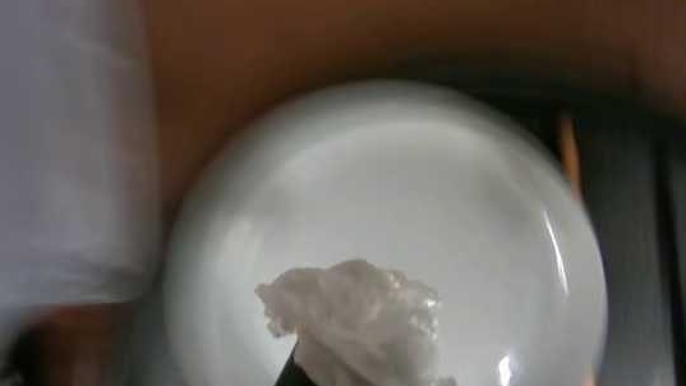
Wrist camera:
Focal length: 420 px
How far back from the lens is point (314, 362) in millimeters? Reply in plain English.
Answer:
The distance from the camera to point (314, 362) comes out to 70 mm.
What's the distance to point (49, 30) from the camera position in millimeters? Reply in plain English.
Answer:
The camera sees point (49, 30) at a depth of 177 mm.
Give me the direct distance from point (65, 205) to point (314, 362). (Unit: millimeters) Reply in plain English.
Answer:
From point (65, 205) to point (314, 362) it is 174 mm.
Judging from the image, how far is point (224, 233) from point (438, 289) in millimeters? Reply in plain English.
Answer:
The 3D distance between point (224, 233) and point (438, 289) comes to 103 mm.
